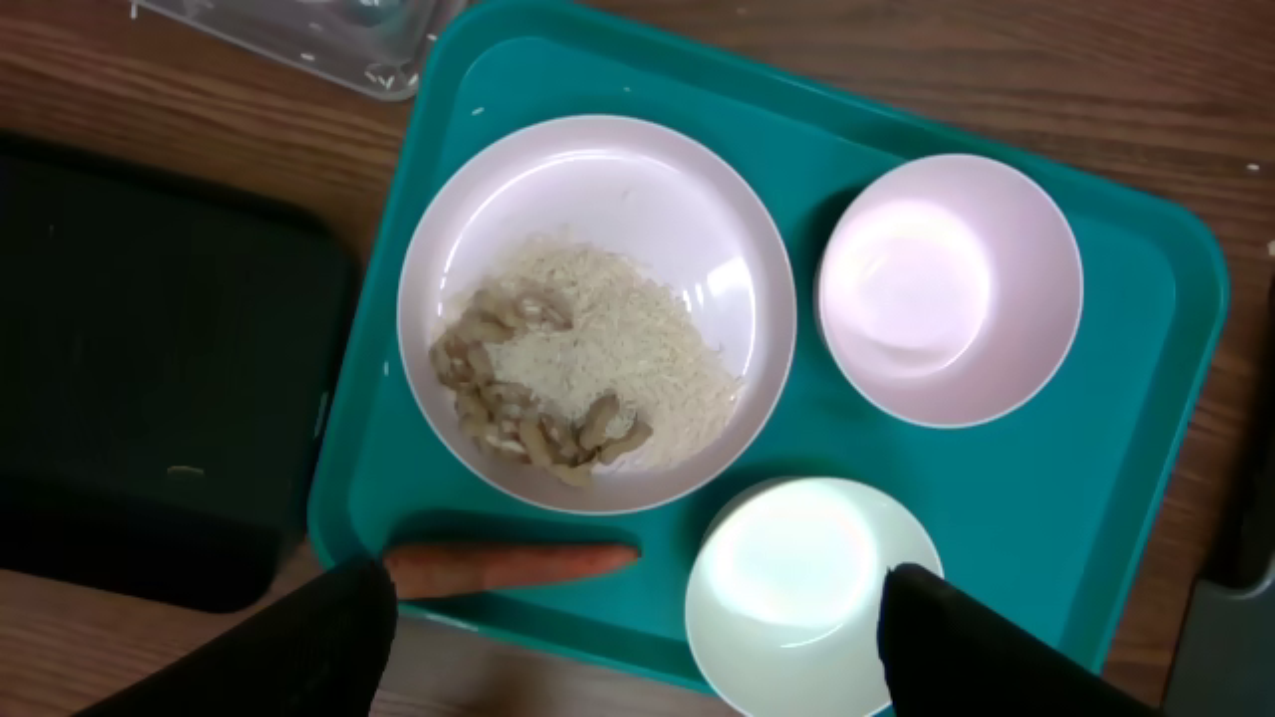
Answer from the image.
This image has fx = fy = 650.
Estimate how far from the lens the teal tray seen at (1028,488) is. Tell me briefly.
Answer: The teal tray seen at (1028,488) lies at roughly 339 millimeters from the camera.
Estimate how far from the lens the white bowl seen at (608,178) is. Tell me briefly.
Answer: The white bowl seen at (608,178) lies at roughly 310 millimeters from the camera.
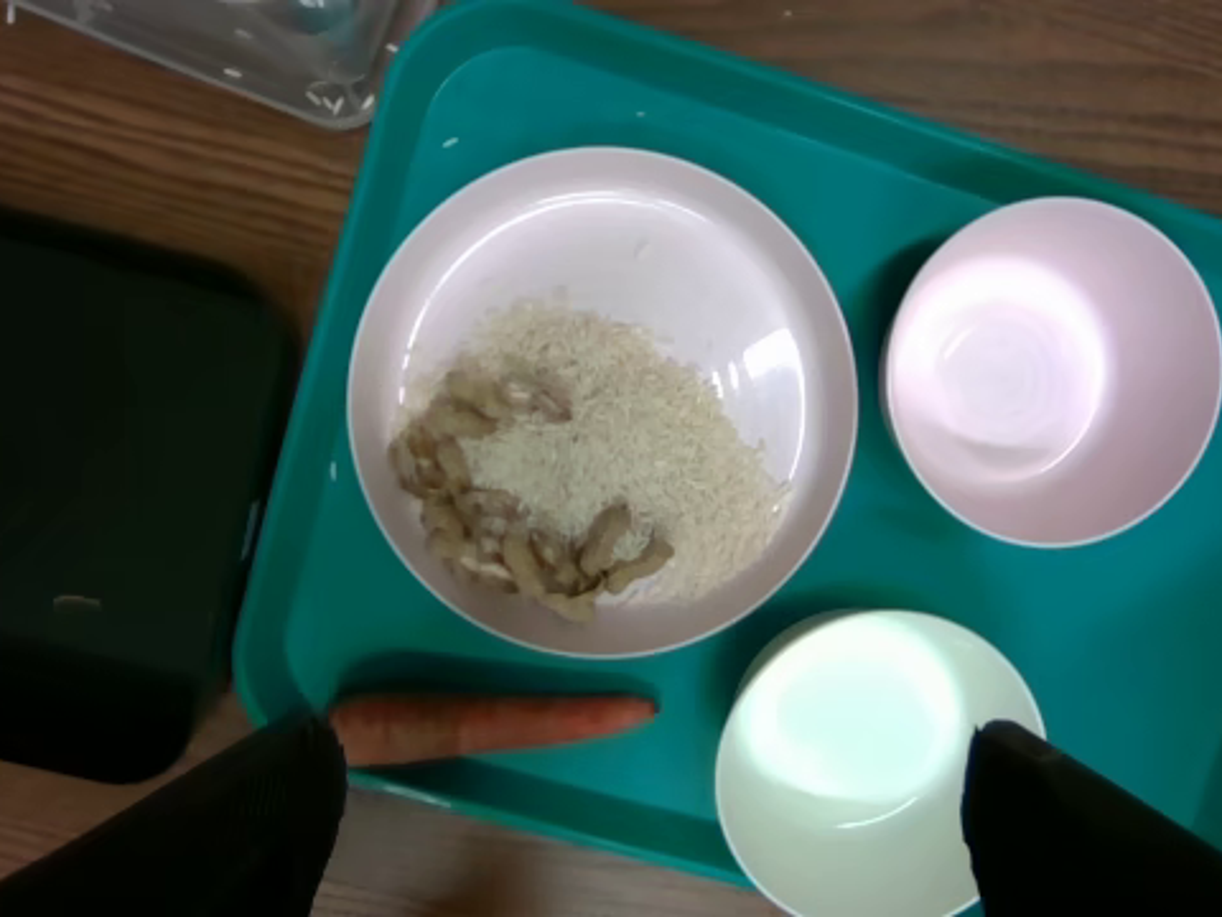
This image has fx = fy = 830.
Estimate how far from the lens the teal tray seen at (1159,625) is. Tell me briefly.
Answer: The teal tray seen at (1159,625) lies at roughly 339 millimeters from the camera.
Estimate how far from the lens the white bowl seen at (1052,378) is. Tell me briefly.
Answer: The white bowl seen at (1052,378) lies at roughly 324 millimeters from the camera.
